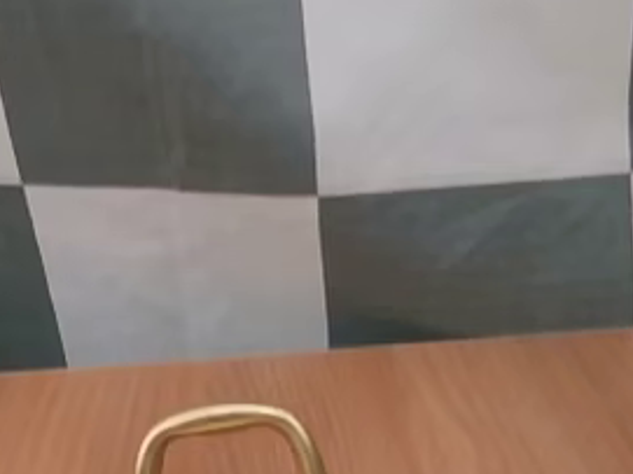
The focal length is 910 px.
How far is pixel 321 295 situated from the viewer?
0.467 m

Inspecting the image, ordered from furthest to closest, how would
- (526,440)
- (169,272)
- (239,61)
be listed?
1. (169,272)
2. (239,61)
3. (526,440)

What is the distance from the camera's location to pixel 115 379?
44.3 centimetres

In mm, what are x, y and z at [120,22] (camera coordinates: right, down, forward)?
(-93, -100, 434)

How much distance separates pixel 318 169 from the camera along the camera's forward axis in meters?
0.448

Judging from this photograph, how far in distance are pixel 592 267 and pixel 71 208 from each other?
0.268 m

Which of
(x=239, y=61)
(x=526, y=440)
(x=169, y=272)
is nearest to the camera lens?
(x=526, y=440)

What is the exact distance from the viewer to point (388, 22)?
43.9cm

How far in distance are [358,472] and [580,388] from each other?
0.117 metres

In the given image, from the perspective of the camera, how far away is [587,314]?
467 millimetres

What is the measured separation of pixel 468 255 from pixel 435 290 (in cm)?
2.4

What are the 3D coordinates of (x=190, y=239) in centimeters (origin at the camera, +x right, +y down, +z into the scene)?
(-6.5, 0.2, 46.7)

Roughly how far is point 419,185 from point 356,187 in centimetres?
3.1

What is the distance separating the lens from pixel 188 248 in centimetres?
46.9

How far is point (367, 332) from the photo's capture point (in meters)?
0.469

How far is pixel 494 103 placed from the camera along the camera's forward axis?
0.450 m

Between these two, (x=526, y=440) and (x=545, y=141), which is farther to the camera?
(x=545, y=141)

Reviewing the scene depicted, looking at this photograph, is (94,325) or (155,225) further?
(94,325)

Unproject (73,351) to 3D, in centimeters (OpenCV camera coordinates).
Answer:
(-14.0, 6.6, 51.3)

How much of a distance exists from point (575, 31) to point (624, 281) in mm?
125

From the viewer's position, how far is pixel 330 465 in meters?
0.372

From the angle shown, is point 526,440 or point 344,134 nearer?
point 526,440

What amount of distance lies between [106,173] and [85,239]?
1.62 inches
